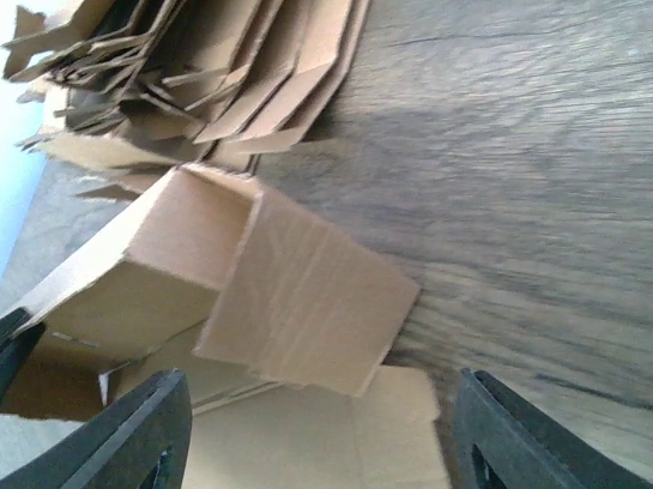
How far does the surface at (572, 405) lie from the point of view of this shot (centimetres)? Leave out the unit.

14.7

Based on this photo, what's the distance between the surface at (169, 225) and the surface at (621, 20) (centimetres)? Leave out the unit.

17.7

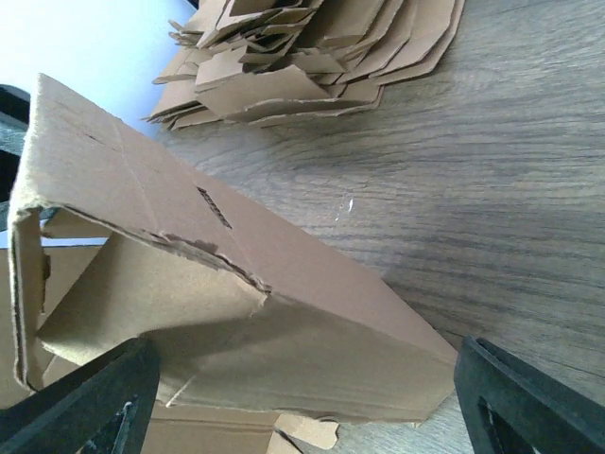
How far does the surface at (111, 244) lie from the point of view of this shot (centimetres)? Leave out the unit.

9.0

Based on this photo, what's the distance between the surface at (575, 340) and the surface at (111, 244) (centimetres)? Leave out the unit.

22.4

